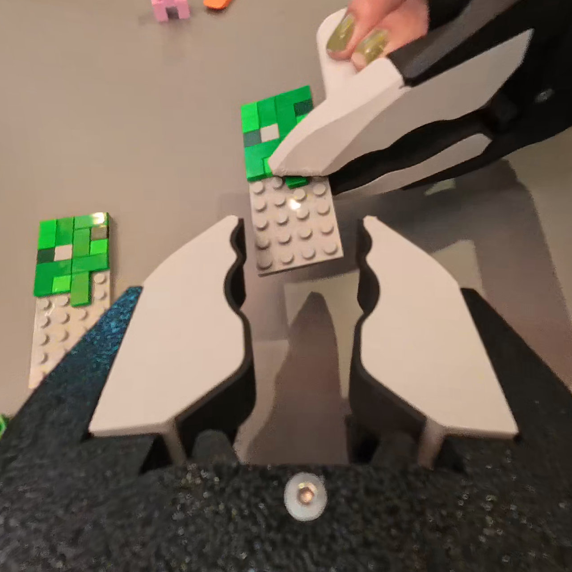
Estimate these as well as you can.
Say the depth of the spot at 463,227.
8 inches
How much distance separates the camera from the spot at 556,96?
5 inches
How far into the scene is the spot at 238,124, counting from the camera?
9 inches
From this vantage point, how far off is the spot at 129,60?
9 inches
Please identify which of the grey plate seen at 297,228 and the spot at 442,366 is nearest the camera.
The spot at 442,366
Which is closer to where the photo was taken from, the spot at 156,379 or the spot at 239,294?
The spot at 156,379
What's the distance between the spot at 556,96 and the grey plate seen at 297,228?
4 inches
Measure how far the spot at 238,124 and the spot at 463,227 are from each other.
6 inches
